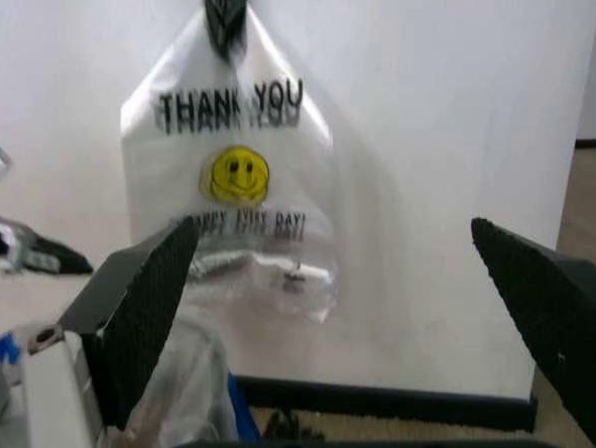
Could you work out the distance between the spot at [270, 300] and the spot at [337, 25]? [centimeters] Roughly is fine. 34 centimeters
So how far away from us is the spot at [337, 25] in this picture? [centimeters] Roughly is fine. 48 centimeters
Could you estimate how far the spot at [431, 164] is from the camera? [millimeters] 506 millimeters
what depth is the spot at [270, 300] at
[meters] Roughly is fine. 0.56 meters
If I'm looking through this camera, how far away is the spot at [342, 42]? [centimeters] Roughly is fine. 48 centimeters
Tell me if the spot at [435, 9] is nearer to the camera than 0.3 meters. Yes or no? no
